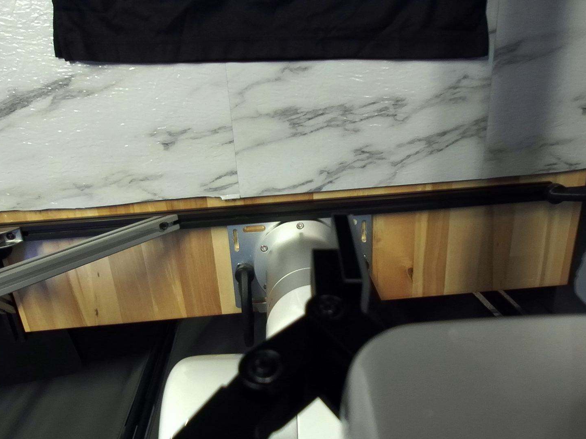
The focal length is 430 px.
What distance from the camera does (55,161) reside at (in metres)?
0.502

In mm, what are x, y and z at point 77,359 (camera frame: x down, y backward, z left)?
(268, -816, 413)

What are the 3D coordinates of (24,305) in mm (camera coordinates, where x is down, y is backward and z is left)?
(116, -573, 360)

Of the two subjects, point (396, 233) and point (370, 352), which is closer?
point (370, 352)

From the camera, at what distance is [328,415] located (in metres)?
0.278

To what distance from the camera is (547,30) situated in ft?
1.606

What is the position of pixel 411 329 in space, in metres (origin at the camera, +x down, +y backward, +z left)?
(0.020, -0.079, -0.022)

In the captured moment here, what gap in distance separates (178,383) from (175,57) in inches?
13.48

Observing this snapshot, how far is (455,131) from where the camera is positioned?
523 mm

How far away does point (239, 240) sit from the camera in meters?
0.556

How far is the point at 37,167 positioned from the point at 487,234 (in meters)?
0.572

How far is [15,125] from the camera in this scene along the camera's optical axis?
0.484 m

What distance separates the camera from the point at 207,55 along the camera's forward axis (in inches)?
18.58

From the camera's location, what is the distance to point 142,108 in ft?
1.602

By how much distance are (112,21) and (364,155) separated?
12.45 inches

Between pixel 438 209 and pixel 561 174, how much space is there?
0.161 m

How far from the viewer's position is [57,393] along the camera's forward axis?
2.998ft

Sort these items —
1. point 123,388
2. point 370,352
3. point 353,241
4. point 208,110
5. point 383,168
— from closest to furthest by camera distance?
1. point 370,352
2. point 353,241
3. point 208,110
4. point 383,168
5. point 123,388

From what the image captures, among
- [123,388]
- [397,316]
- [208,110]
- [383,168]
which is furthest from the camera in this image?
[123,388]

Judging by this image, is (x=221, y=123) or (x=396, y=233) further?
(x=396, y=233)

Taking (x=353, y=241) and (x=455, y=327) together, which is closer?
(x=455, y=327)

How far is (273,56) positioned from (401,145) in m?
0.185

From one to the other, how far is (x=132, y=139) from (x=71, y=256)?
15.1cm
